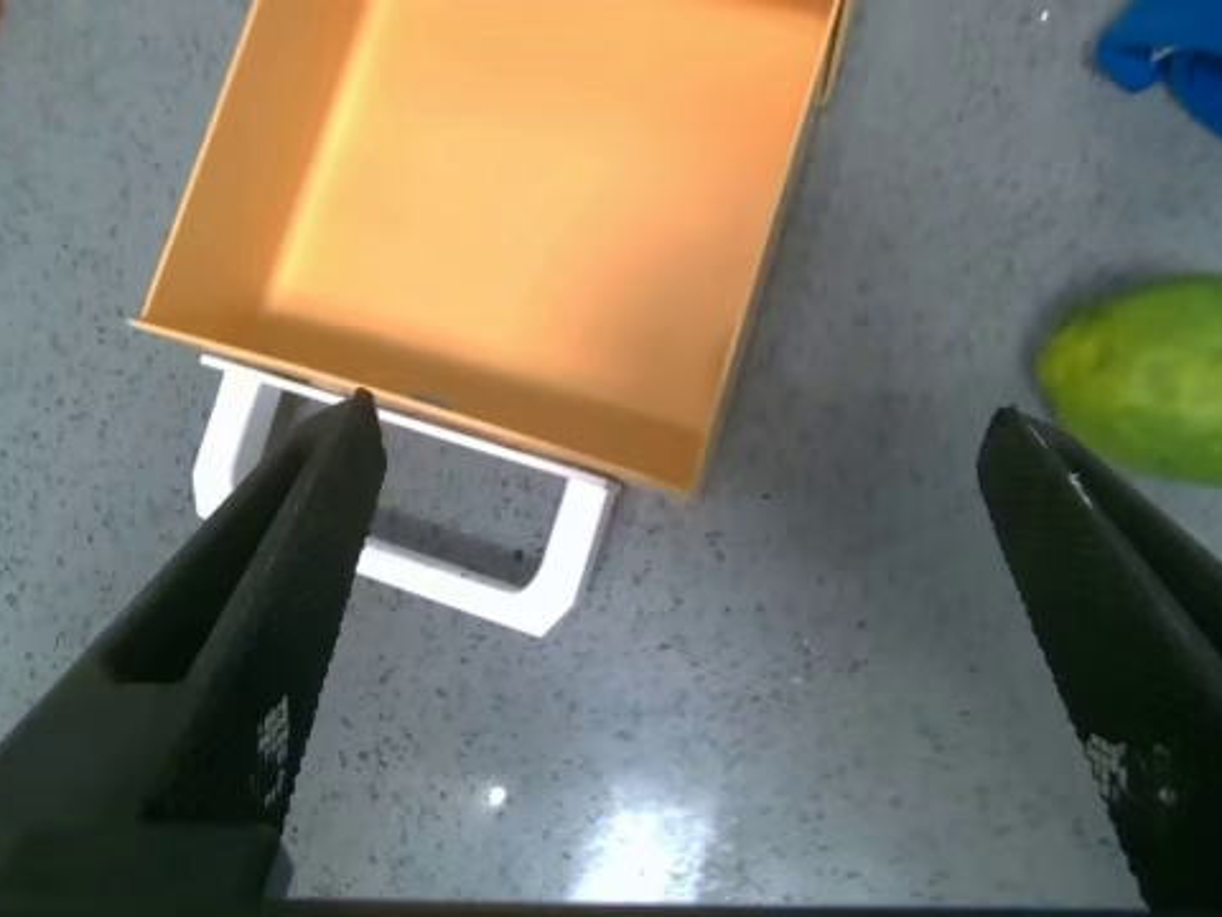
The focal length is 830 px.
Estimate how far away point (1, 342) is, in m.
0.350
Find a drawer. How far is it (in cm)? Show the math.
Pixel: (497, 230)
Opposite edges: (227, 81), (766, 252)
Span in the image = sqrt((766 - 227)**2 + (252 - 81)**2) = 565 px
Physical span ~ 20.2 cm
Depth = focal length * physical span / span in the image = 830 * 20.2 / 565 = 29.7 cm
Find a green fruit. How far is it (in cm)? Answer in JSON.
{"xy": [1197, 383], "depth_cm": 23.3}
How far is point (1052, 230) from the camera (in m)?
0.300
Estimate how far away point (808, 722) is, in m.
0.287
